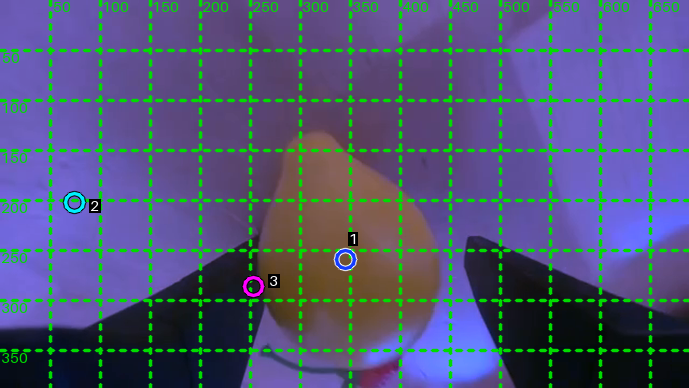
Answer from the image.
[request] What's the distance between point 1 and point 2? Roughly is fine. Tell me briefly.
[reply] Best guess: 7 centimetres.
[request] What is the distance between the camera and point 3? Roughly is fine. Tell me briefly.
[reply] Maybe 8 centimetres.
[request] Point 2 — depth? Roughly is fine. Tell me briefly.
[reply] Roughly 9 centimetres from the viewpoint.
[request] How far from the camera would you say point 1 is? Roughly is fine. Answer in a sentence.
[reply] Point 1 sits about 7 centimetres away.
